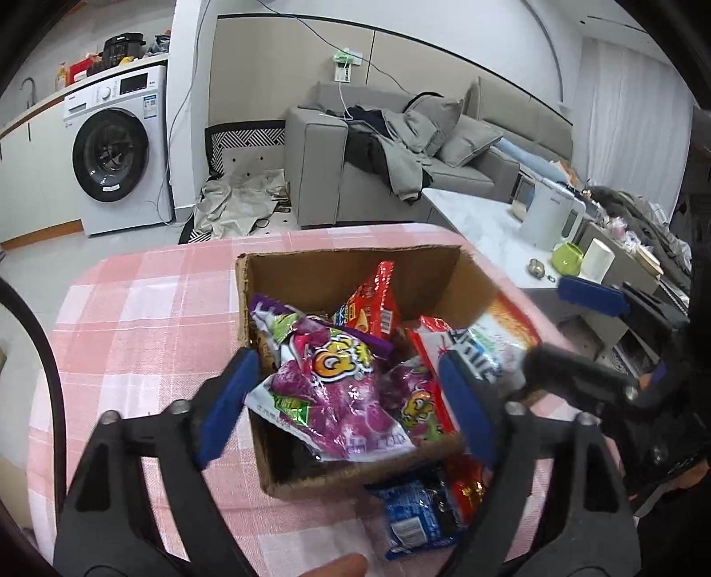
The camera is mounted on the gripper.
Question: What's the camera's distance to the point at column 172, row 240 in m?
Answer: It's roughly 1.40 metres from the lens.

Question: please estimate depth for the point at column 312, row 59
Report lengths in m.
Answer: Roughly 1.46 metres.

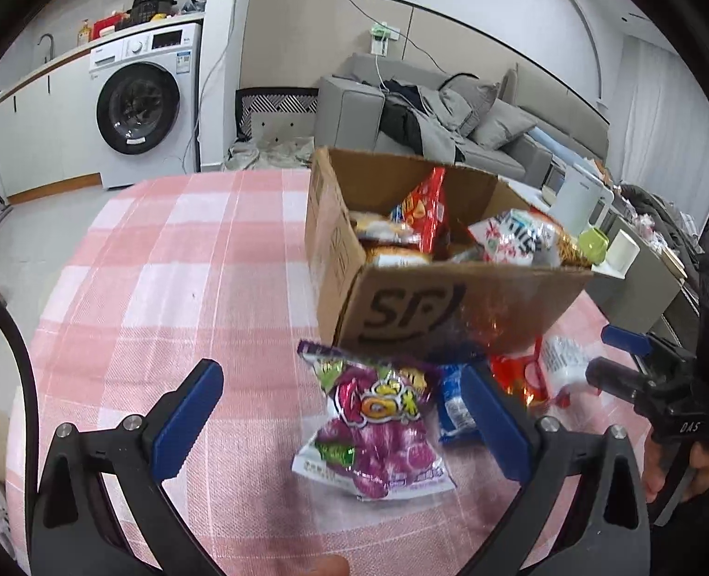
Question: What's the camera's distance to the point at column 282, row 459 in m?
Answer: It's roughly 0.17 metres from the lens.

Question: please estimate depth for the point at column 118, row 316
Report lengths in m.
Answer: Roughly 0.22 metres.

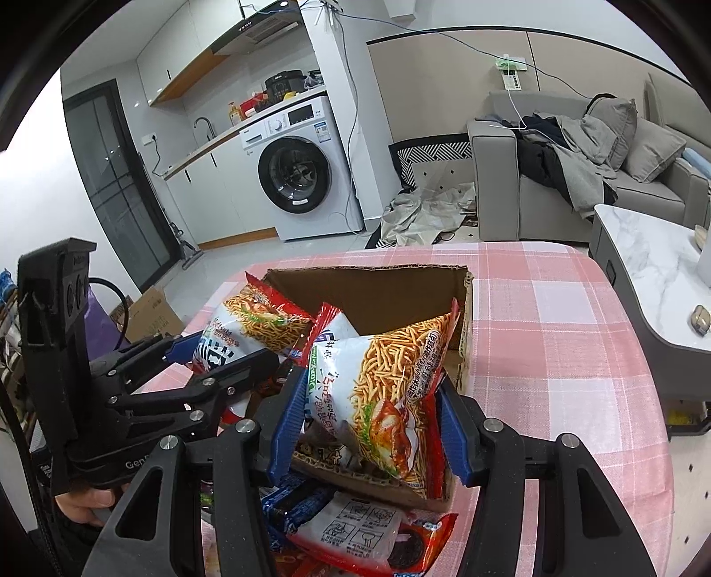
Question: What's the camera's distance to the point at column 443, row 157 in m?
Answer: It's roughly 1.74 metres from the lens.

Question: please estimate depth for the point at column 233, row 259
Report lengths in m.
Answer: Roughly 2.18 metres.

